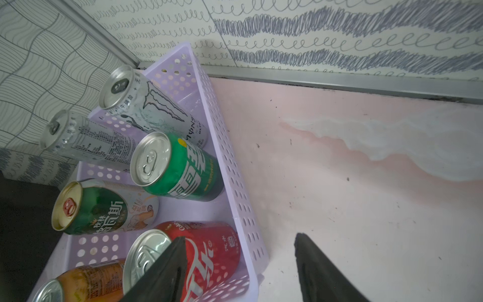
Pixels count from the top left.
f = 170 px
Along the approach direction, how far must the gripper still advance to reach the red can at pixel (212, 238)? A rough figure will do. 5 cm
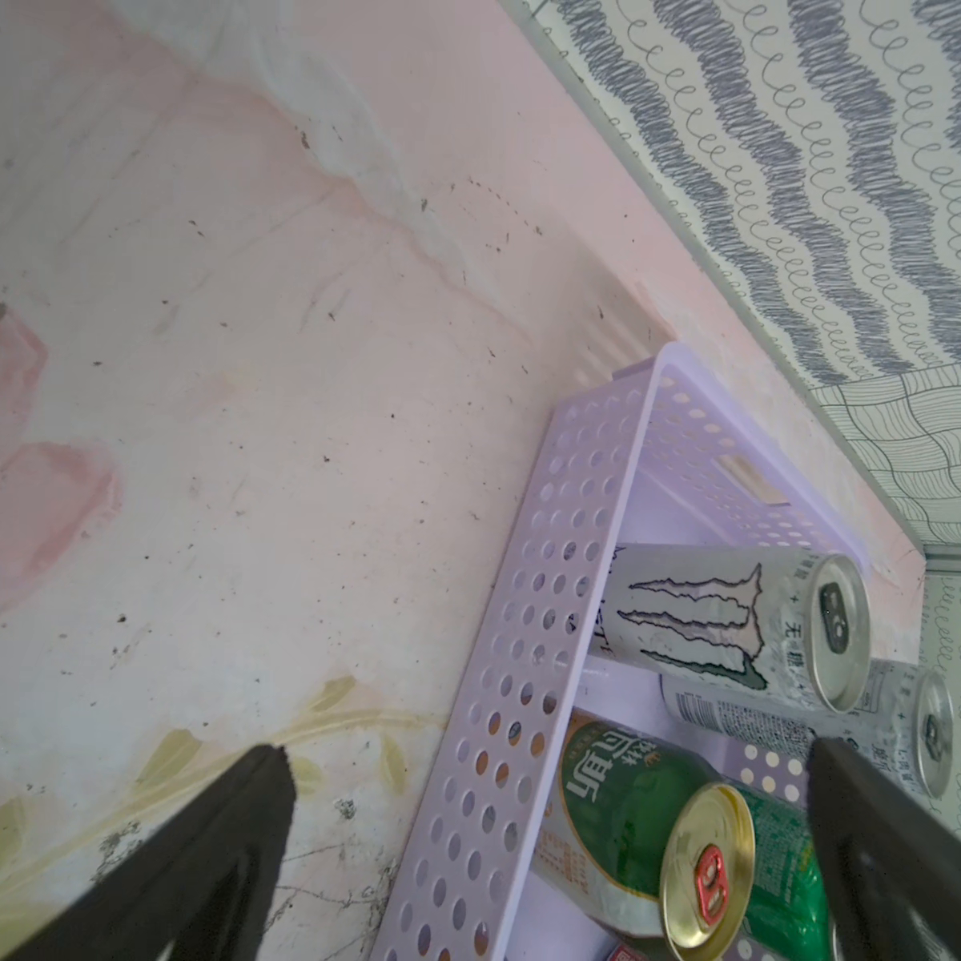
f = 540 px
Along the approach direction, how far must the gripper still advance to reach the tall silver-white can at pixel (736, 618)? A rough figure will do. 10 cm
